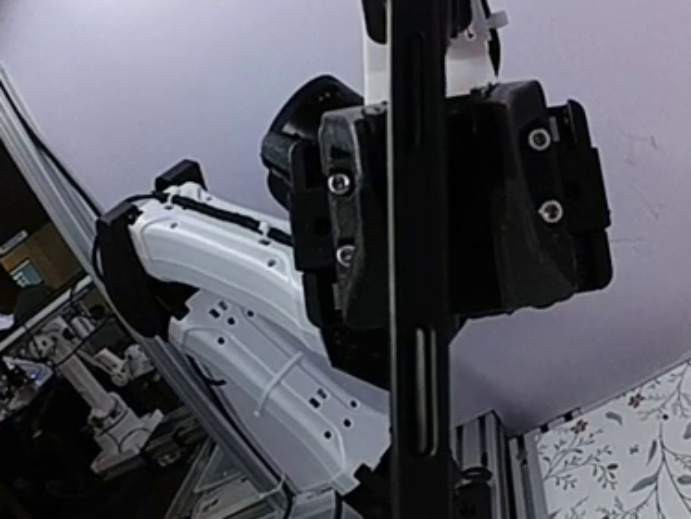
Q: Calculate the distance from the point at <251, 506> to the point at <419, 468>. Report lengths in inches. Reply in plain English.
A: The estimated distance from the point at <419, 468> to the point at <251, 506> is 32.7 in.
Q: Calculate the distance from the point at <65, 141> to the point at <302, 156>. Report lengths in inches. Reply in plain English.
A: The estimated distance from the point at <302, 156> to the point at <65, 141> is 22.5 in.
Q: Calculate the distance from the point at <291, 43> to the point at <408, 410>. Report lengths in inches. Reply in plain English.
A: The estimated distance from the point at <408, 410> to the point at <291, 43> is 22.4 in.
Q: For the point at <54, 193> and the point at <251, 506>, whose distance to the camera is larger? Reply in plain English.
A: Out of the point at <54, 193> and the point at <251, 506>, the one further from the camera is the point at <251, 506>.
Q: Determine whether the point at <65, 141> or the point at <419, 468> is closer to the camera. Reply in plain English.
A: Looking at the point at <65, 141> and the point at <419, 468>, the camera sits closer to the point at <419, 468>.
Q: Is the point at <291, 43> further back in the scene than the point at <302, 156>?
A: yes
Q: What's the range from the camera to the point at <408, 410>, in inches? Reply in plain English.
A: The picture puts the point at <408, 410> at a depth of 3.1 in.
